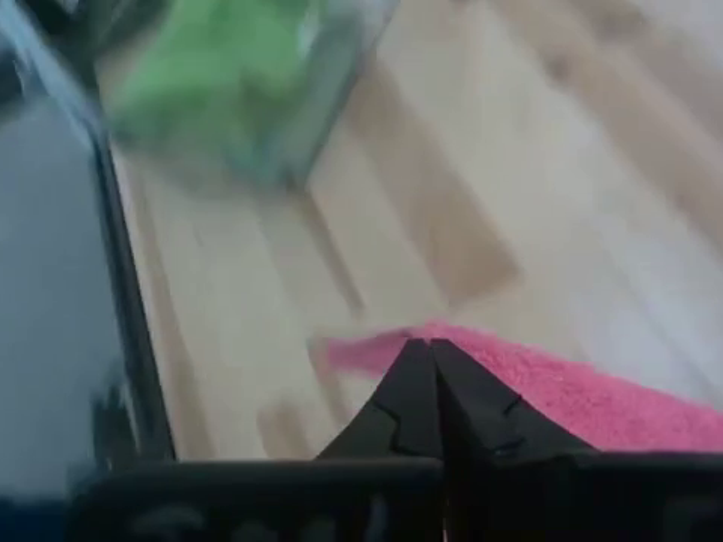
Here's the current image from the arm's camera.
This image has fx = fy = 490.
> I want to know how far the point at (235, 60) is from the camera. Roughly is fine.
about 37 centimetres
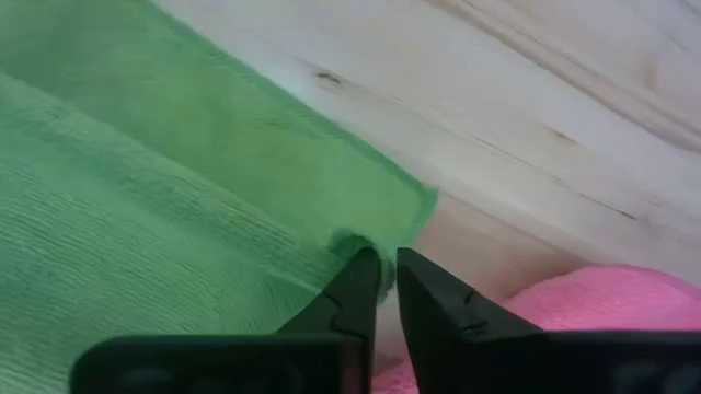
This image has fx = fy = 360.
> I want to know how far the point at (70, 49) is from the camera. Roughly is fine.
about 13 centimetres
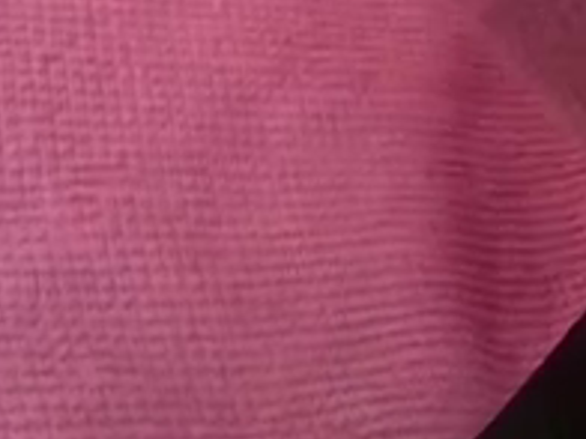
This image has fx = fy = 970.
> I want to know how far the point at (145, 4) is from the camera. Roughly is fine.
about 13 centimetres
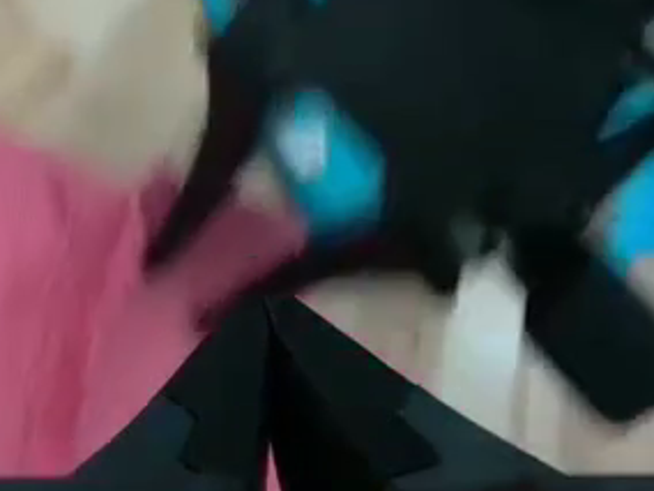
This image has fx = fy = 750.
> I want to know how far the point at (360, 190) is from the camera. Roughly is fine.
about 30 centimetres
